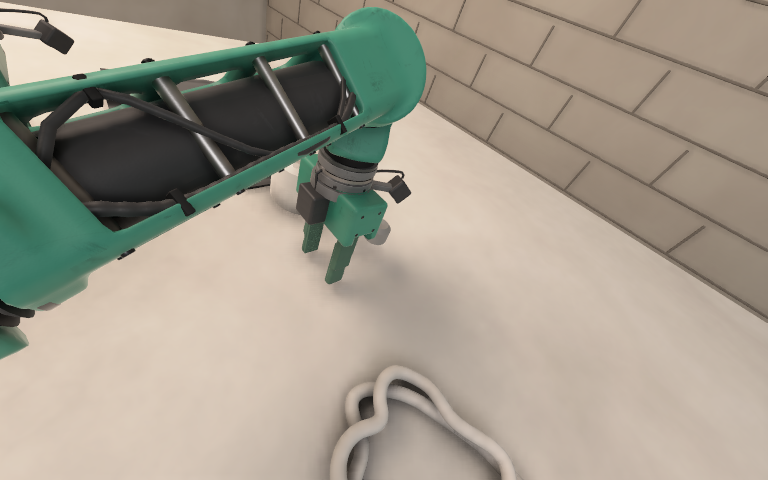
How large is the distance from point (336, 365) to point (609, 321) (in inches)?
20.83

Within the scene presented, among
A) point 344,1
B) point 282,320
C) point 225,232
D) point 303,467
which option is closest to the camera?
point 303,467

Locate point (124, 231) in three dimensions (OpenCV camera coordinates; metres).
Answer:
(-0.098, -0.003, 0.105)

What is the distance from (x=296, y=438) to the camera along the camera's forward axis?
0.258 metres

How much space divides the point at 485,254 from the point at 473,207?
169 millimetres

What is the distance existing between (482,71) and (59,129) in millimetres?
1436

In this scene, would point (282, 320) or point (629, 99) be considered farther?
point (629, 99)

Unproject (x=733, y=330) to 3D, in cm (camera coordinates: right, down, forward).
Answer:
(82.0, 21.2, 65.7)

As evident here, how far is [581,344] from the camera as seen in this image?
46.4 centimetres

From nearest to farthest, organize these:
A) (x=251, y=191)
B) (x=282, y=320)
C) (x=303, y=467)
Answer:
(x=303, y=467), (x=282, y=320), (x=251, y=191)

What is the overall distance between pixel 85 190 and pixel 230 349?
237mm

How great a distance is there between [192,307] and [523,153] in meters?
1.308

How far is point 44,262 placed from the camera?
0.091 metres

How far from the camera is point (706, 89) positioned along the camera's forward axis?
0.833 meters

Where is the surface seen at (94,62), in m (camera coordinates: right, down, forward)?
(-0.643, -0.394, 0.622)

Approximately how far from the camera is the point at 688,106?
867 mm

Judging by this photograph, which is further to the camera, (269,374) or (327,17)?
(327,17)

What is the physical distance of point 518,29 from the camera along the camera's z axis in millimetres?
1096

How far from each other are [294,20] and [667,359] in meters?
2.517

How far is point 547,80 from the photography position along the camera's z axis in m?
1.085

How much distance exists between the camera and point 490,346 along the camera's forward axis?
15.83 inches

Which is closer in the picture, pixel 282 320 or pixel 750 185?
pixel 282 320

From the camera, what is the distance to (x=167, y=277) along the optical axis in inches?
12.89
